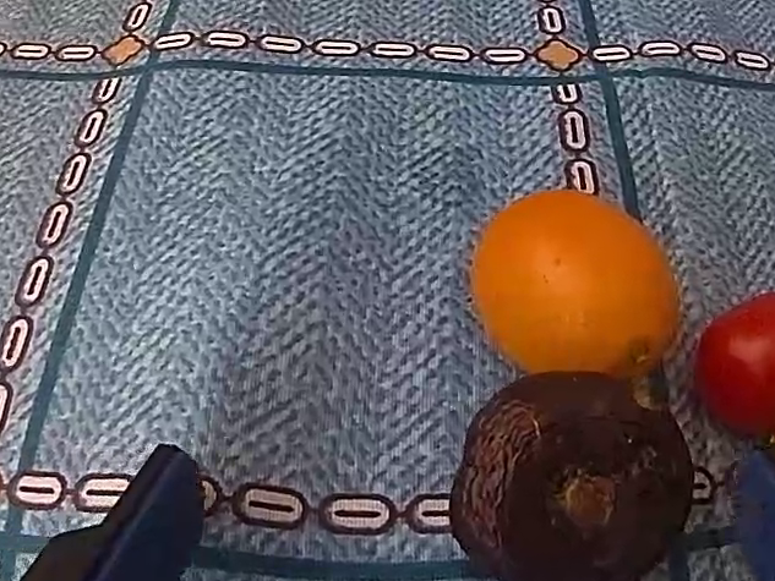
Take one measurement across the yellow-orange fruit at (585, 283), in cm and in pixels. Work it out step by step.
True size ≈ 3.9 cm
Edges: (469, 276), (680, 289)
Apparent size = √((680 − 469)² + (289 − 276)²) = 211 px
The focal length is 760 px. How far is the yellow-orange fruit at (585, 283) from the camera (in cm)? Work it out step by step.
Depth = focal length × true size / apparent size = 760 × 3.9 / 211 = 14.0 cm
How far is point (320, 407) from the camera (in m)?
0.141
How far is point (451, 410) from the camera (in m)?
0.145
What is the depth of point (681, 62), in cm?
21.2
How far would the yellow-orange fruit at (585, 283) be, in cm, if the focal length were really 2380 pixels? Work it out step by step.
Depth = focal length × true size / apparent size = 2380 × 3.9 / 211 = 44.0 cm
